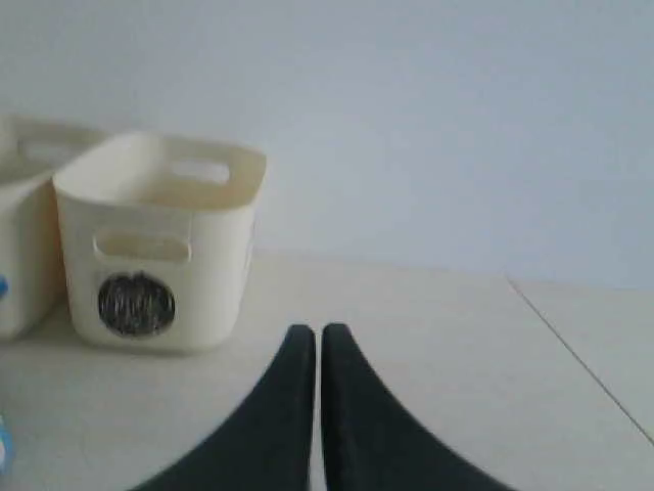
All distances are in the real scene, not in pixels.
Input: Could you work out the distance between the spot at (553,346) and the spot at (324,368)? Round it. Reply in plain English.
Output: The direct distance between the spot at (553,346) and the spot at (324,368) works out to 56 cm.
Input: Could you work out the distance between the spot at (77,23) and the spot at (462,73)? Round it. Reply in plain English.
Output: The direct distance between the spot at (77,23) and the spot at (462,73) works out to 45 cm.
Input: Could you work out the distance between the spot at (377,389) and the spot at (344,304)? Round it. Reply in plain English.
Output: The direct distance between the spot at (377,389) and the spot at (344,304) works out to 53 cm.
